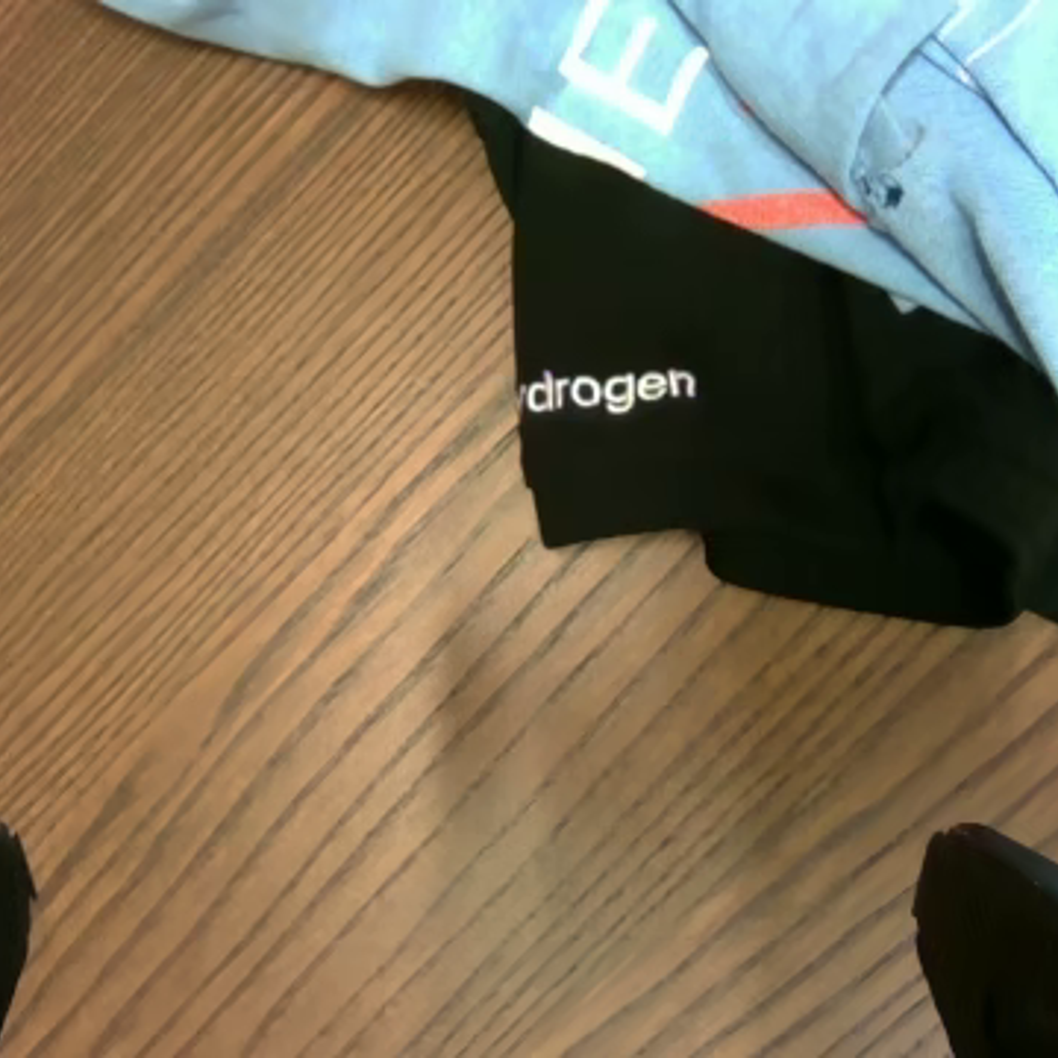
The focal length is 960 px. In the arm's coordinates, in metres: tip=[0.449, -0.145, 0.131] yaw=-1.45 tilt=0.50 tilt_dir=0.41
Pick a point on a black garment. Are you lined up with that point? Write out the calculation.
Black garment: pixel (794, 421)
Where the gripper would land: (559, 695)
Offset right in the image ≈ 0.053 m
Offset up in the image ≈ 0.064 m
Image right, in the arm's axes = (cos(yaw), sin(yaw)) = (cos(-1.45), sin(-1.45)) = (0.121, -0.993)
Image up, in the arm's axes = (-sin(yaw), cos(yaw)) = (0.993, 0.121)
Move = offset right · image right + offset up · image up = 0.053 · (0.121, -0.993) + 0.064 · (0.993, 0.121) = (0.070, -0.045) m
New position = tip + move = (0.449, -0.145) + (0.070, -0.045) = (0.519, -0.190) m
Length of the move = √(0.070² + (-0.045)²) = 0.083 m
Lined up (within 0.02 m)? 0.083 ≥ 0.02, so no
